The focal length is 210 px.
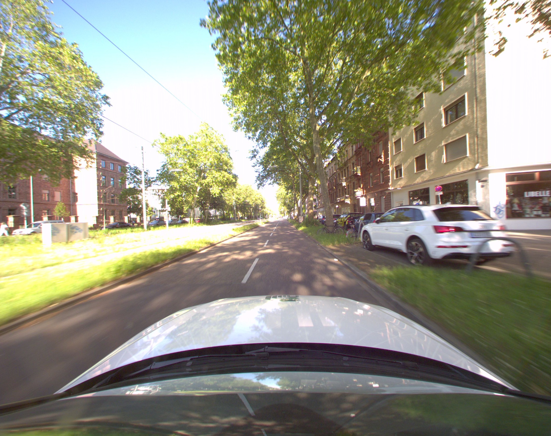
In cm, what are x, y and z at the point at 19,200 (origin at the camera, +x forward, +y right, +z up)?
(3551, -4480, 276)

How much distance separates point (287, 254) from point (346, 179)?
37.0 meters

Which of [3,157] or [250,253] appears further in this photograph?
[3,157]

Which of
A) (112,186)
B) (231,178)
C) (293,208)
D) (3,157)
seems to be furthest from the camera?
(293,208)

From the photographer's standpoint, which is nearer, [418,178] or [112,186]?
[418,178]

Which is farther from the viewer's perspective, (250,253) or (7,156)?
(7,156)

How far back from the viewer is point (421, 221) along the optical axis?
5322 millimetres

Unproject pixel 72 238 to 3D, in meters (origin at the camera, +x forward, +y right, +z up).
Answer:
(11.98, -12.03, -1.22)

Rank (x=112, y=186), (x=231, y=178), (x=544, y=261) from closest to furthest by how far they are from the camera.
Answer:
1. (x=544, y=261)
2. (x=231, y=178)
3. (x=112, y=186)

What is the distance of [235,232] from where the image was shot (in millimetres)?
17956

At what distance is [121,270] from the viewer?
5.16 meters

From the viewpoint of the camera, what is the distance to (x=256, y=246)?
10645 mm

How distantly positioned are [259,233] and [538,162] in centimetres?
1899

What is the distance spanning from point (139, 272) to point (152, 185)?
3516cm

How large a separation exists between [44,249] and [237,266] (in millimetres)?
10654

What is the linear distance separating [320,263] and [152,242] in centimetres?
1068

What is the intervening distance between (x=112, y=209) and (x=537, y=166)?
65.4 metres

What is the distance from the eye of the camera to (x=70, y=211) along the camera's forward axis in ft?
145

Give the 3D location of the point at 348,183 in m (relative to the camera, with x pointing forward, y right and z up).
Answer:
(40.74, 13.67, 6.55)

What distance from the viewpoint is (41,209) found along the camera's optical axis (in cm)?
3880

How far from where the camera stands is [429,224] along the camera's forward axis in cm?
498

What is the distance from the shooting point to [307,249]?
9.36m

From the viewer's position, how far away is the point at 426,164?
19.1 m
